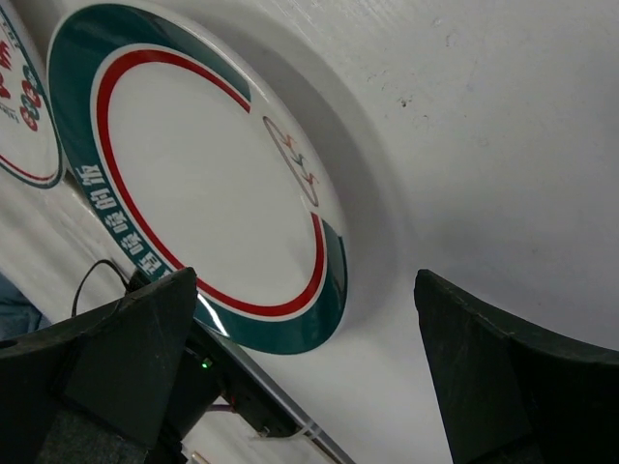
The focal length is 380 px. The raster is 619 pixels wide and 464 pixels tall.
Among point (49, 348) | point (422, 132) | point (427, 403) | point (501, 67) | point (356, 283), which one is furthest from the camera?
point (427, 403)

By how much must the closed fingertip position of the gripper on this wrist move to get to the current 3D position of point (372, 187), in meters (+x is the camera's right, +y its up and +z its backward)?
(0.028, 0.036, -0.003)

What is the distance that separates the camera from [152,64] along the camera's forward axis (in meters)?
0.17

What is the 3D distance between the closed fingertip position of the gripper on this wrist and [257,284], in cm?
10.0

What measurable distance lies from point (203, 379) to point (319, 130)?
0.848ft

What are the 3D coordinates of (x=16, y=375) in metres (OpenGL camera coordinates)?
(-0.050, -0.024, -0.062)

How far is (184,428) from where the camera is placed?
308 mm

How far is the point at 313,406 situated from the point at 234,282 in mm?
129

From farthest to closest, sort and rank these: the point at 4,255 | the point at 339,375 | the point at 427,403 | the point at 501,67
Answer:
1. the point at 4,255
2. the point at 339,375
3. the point at 427,403
4. the point at 501,67

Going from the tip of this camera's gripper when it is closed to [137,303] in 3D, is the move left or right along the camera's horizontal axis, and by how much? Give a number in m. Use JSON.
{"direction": "left", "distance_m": 0.044}

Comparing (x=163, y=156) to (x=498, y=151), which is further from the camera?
(x=163, y=156)

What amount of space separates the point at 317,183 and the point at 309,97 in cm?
3.4

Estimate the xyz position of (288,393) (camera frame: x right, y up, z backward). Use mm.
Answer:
(-24, -139, -321)

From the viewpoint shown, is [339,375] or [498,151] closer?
[498,151]

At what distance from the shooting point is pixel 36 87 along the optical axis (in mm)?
248

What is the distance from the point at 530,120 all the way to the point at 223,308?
22.1 cm

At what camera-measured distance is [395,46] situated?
118 millimetres

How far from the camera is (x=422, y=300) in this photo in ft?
0.46

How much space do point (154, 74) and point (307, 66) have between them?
0.09 metres

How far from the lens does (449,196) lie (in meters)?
0.14

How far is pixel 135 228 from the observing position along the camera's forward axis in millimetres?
268

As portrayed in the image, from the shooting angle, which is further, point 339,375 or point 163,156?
point 339,375

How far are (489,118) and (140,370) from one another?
0.410ft

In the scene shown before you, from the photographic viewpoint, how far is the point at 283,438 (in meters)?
0.38

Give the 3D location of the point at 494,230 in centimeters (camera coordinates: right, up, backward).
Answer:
(6.3, 0.0, -13.4)

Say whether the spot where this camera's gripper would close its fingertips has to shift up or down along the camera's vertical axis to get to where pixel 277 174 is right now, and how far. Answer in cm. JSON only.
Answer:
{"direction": "up", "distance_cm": 4.4}

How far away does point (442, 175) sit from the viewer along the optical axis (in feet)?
0.44
